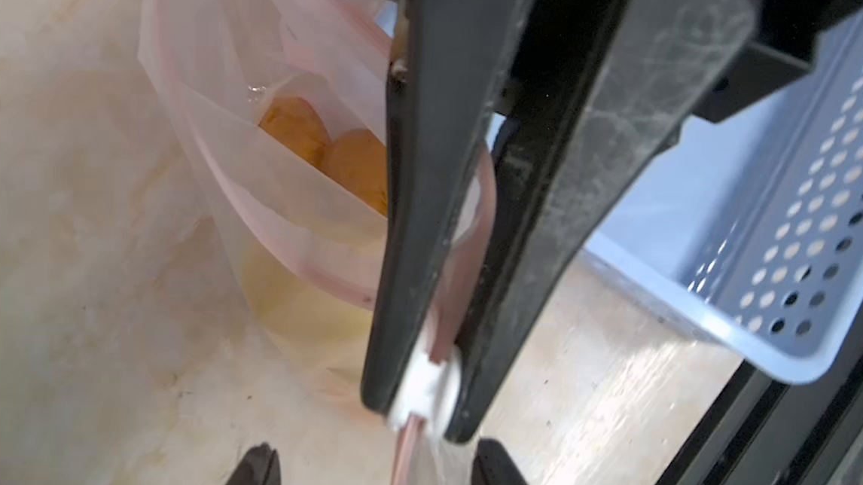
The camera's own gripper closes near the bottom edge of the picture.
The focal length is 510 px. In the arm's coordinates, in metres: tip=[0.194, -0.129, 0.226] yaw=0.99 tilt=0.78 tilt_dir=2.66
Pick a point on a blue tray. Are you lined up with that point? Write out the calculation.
Blue tray: pixel (861, 195)
Spot straight below the gripper: (403, 398)
Offset right in the picture ≈ 0.227 m
Offset up in the picture ≈ 0.092 m
Picture right, in the arm's axes = (cos(yaw), sin(yaw)) = (cos(0.99), sin(0.99)) = (0.549, 0.836)
Picture up, in the arm's axes = (-sin(yaw), cos(yaw)) = (-0.836, 0.549)
Move = offset right · picture right + offset up · picture up = 0.227 · (0.549, 0.836) + 0.092 · (-0.836, 0.549) = (0.048, 0.240) m
New position = tip + move = (0.194, -0.129) + (0.048, 0.240) = (0.242, 0.111) m
Length of the move = √(0.048² + 0.240²) = 0.245 m
Lined up (within 0.02 m)? 0.245 ≥ 0.02, so no
